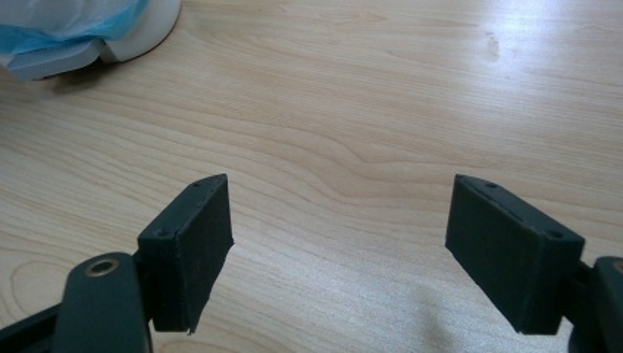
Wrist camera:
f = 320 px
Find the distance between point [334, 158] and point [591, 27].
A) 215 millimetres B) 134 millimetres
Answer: A) 215 millimetres
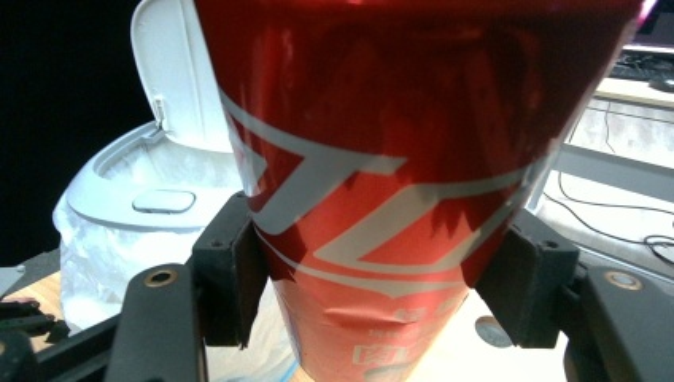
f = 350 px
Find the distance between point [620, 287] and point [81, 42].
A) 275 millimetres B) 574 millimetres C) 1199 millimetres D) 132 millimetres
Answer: C) 1199 millimetres
